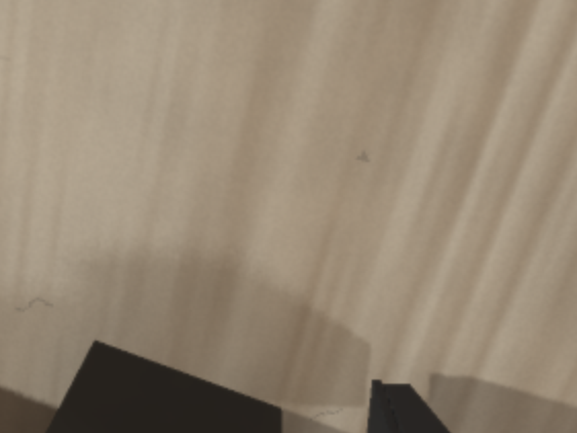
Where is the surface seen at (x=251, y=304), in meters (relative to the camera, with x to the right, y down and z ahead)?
(-0.007, 0.017, 0.126)

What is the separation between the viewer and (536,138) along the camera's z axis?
11.9 cm

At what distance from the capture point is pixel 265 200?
0.120m

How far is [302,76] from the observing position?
0.375 ft

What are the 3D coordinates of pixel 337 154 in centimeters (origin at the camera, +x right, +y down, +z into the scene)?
(0.8, -1.1, 11.8)

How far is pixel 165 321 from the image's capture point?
0.127 meters

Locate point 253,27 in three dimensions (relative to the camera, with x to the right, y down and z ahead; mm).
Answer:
(-6, -31, 112)

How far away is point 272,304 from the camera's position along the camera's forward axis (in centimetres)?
12.6

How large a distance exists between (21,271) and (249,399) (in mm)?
51

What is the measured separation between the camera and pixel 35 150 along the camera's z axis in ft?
0.382

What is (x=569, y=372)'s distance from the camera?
132 millimetres

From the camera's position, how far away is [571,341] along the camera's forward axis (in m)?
0.130

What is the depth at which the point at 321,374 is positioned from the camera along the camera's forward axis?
0.131 metres
